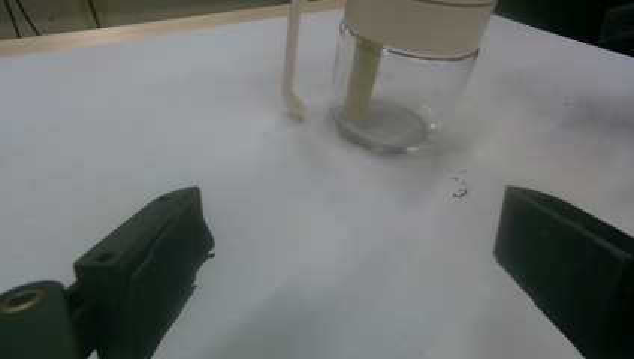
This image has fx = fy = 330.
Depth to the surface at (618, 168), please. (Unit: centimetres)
~23.9cm
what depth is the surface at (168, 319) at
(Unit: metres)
~0.072m
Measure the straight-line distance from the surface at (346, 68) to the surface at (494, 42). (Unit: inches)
~12.6in
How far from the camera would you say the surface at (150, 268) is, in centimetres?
~6.6cm
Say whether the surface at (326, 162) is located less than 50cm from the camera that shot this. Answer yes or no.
Yes
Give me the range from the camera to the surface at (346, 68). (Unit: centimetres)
~19.7cm
